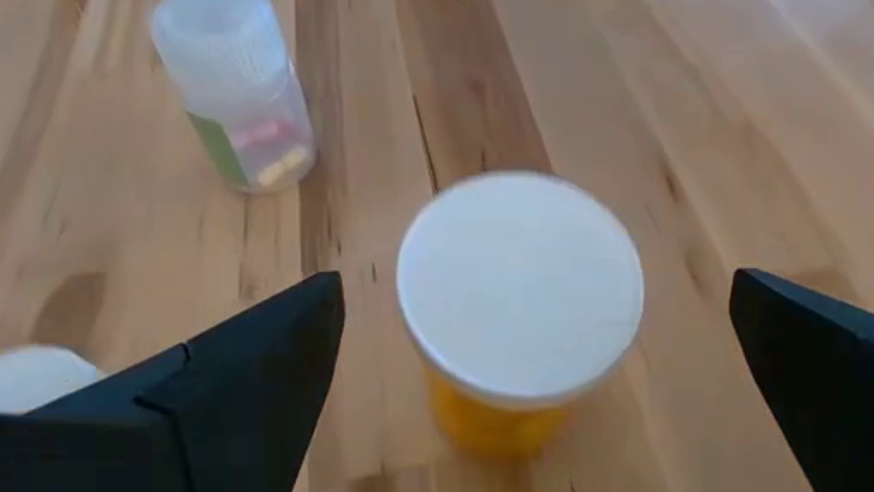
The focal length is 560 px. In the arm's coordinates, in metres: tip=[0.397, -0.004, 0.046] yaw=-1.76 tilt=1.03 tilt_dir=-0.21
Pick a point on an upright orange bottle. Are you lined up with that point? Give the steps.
Upright orange bottle: pixel (518, 291)
Going straight down, the gripper lands at: (545, 291)
Error right in the image ≈ -0.006 m
Error up in the image ≈ -0.004 m
Image right, in the arm's axes = (cos(yaw), sin(yaw)) = (cos(-1.76), sin(-1.76)) = (-0.188, -0.982)
Image up, in the arm's axes = (-sin(yaw), cos(yaw)) = (0.982, -0.188)
Move = error right × image right + error up × image up = -0.006 × (-0.188, -0.982) + (-0.004) × (0.982, -0.188) = (-0.003, 0.007) m
New position = tip + move = (0.397, -0.004) + (-0.003, 0.007) = (0.394, 0.003) m
Length of the move = √((-0.003)² + 0.007²) = 0.008 m
Lined up (within 0.02 m)? 0.008 < 0.02, so yes
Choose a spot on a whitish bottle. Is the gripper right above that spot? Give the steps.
Whitish bottle: pixel (240, 83)
Going straight down, the gripper lands at: (545, 291)
Error right in the image ≈ -0.080 m
Error up in the image ≈ 0.065 m
Image right, in the arm's axes = (cos(yaw), sin(yaw)) = (cos(-1.76), sin(-1.76)) = (-0.188, -0.982)
Image up, in the arm's axes = (-sin(yaw), cos(yaw)) = (0.982, -0.188)
Move = error right × image right + error up × image up = -0.080 × (-0.188, -0.982) + 0.065 × (0.982, -0.188) = (0.079, 0.066) m
New position = tip + move = (0.397, -0.004) + (0.079, 0.066) = (0.476, 0.062) m
Length of the move = √(0.079² + 0.066²) = 0.103 m
Lined up (within 0.02 m)? 0.103 ≥ 0.02, so no
